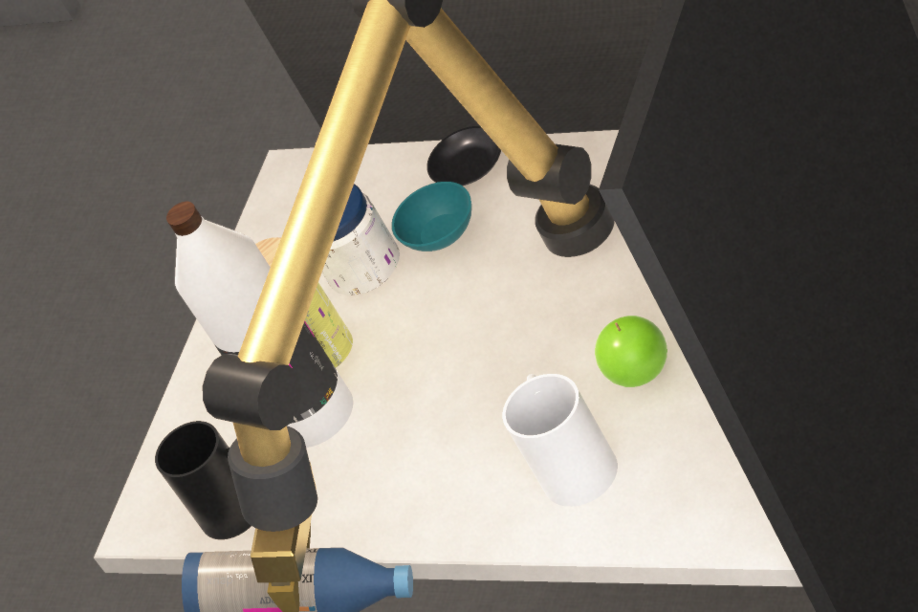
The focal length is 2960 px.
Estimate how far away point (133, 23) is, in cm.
508.3
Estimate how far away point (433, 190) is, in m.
3.139
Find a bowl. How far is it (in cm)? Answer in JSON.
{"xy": [432, 216], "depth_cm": 314.3}
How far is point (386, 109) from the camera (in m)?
3.393
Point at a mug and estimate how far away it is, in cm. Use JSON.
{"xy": [202, 478], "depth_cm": 288.8}
